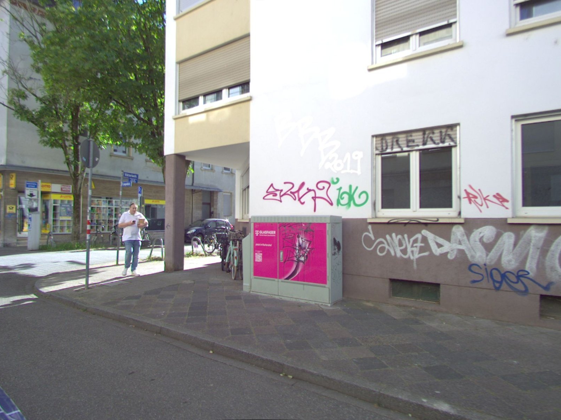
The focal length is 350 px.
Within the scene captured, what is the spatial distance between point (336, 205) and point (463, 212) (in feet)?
6.67

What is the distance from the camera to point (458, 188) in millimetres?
5547

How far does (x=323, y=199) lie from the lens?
6.66 meters

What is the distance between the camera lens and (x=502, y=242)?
513 centimetres

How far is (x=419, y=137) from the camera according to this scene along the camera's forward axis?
5.83m

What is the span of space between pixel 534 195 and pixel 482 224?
2.51 feet

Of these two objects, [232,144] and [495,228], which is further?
[232,144]

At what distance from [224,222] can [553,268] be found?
794 inches

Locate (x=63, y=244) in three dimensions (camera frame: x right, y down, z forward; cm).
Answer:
(-1002, 157, 1569)

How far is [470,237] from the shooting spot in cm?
532

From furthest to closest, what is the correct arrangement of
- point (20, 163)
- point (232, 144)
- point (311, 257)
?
point (20, 163) > point (232, 144) > point (311, 257)

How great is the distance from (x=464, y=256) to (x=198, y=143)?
6138mm

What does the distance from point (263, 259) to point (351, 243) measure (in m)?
1.63

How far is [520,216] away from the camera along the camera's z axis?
506cm

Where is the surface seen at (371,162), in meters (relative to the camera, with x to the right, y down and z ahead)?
(1.57, -0.80, 6.17)

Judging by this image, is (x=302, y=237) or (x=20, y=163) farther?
(x=20, y=163)

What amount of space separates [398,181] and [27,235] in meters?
19.5

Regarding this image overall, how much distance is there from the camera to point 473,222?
530cm

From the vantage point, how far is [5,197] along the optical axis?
52.0 feet

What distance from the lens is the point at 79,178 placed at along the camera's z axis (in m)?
15.9

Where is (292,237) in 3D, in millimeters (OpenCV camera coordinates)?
(215, 470, 6263)

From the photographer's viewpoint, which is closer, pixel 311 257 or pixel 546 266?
pixel 546 266

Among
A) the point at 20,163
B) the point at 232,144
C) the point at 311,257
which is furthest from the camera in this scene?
the point at 20,163
